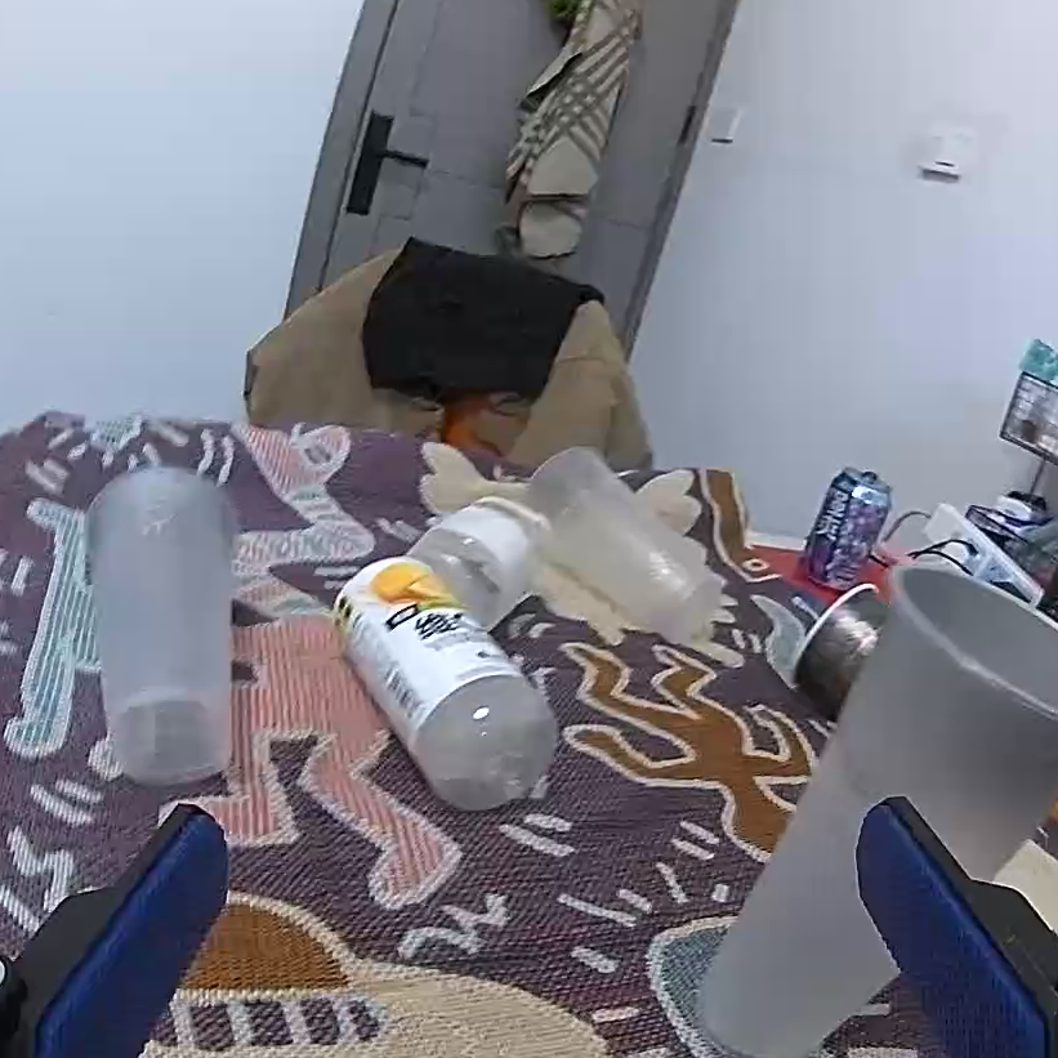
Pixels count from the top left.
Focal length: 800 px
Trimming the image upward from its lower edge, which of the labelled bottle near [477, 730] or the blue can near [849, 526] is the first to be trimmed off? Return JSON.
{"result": "the labelled bottle"}
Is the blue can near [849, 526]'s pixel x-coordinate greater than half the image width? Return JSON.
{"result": "yes"}
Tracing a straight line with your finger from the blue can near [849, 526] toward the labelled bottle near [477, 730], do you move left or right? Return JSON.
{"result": "left"}
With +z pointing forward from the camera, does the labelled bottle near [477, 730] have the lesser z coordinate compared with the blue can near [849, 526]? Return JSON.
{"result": "yes"}
